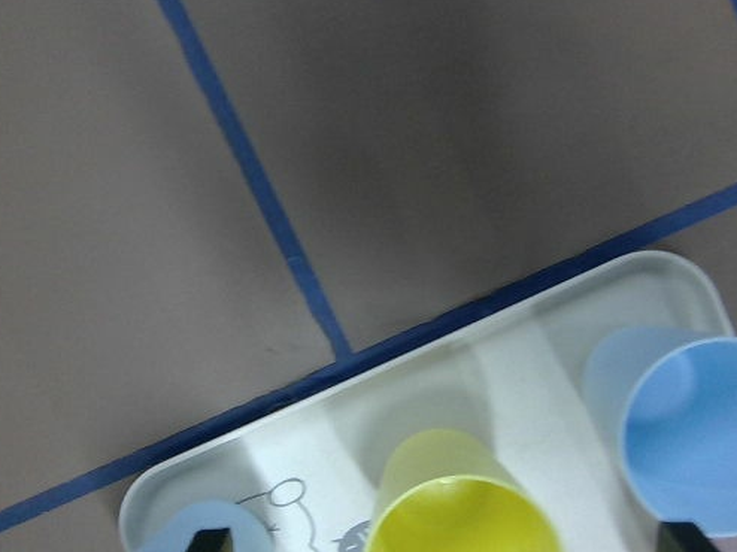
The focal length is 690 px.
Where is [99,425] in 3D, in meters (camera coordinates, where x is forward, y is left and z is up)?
(0.335, 0.129, -0.072)

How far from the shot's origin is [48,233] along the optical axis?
326mm

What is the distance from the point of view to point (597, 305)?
1.055 ft

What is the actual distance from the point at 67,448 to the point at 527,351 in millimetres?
225

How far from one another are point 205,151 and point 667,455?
24.6cm

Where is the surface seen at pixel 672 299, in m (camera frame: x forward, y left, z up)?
(0.320, -0.142, -0.011)

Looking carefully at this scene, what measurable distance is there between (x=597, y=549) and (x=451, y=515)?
0.249 feet

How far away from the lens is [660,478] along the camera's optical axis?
278mm

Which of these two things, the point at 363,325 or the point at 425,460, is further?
the point at 363,325

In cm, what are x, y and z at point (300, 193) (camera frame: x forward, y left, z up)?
(32.4, 3.1, 3.8)

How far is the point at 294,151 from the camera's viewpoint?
0.322 meters

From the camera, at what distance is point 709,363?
11.73 inches

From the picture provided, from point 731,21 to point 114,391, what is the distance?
336 millimetres

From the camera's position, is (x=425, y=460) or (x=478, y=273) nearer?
(x=425, y=460)

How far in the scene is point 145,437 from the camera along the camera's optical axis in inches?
13.20

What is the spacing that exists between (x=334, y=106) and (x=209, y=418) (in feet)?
0.522

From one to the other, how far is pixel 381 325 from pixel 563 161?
0.115 metres

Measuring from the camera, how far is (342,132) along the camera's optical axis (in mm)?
321

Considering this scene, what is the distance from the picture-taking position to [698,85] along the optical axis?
318 mm

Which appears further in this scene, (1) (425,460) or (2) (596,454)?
(2) (596,454)

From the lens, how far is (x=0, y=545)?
34.1cm
